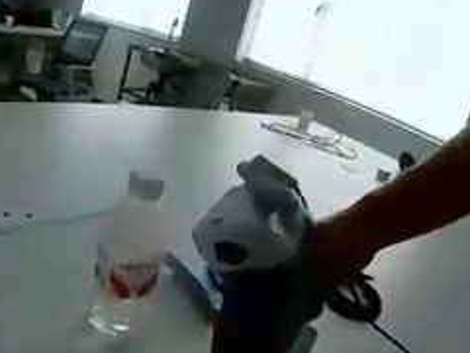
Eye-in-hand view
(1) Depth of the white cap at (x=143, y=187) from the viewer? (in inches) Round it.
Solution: 13 in
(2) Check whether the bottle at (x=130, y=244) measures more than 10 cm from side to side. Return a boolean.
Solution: False
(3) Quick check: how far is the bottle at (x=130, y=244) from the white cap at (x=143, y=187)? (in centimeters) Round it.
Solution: 5 cm
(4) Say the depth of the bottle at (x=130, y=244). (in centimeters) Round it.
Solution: 35 cm
